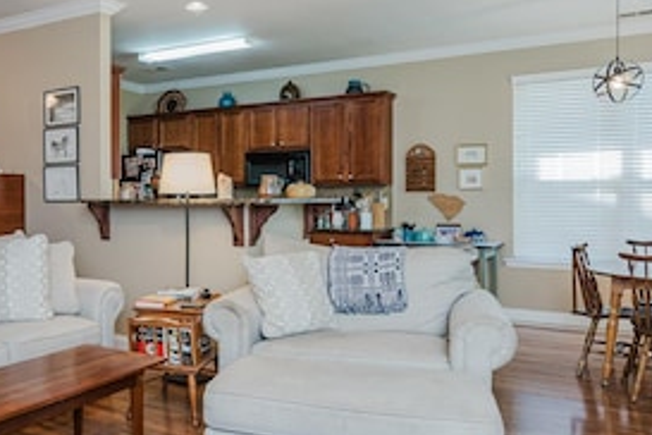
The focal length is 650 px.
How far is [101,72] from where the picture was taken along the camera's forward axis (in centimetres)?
467

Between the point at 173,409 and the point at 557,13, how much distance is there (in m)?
4.37

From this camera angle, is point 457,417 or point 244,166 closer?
point 457,417

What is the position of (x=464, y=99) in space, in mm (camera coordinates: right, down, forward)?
(1265, -1151, 6730)

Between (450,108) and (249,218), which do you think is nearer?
(249,218)

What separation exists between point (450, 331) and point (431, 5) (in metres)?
3.06

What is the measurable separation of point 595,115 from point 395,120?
1.76 m

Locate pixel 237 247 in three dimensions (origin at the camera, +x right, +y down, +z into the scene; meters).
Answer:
(-0.63, 0.20, 4.41)

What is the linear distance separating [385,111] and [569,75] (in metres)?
1.64

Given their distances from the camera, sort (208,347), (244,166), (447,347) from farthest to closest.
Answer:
(244,166)
(208,347)
(447,347)

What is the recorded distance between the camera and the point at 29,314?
136 inches

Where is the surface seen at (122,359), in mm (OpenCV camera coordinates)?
(-931, 647, 2826)

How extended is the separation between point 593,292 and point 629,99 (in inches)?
87.8

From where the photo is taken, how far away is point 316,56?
694 centimetres

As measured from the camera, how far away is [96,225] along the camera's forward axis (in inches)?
192

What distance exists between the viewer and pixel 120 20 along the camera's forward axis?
5.21 metres

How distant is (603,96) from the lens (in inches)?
246

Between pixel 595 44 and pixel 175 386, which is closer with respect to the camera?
pixel 175 386

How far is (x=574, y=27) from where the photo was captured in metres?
6.22

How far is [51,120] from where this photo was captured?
4.87m

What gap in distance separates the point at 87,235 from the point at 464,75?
3963 mm

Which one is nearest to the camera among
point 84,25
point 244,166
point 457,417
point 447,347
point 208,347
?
point 457,417

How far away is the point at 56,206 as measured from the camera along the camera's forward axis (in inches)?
196
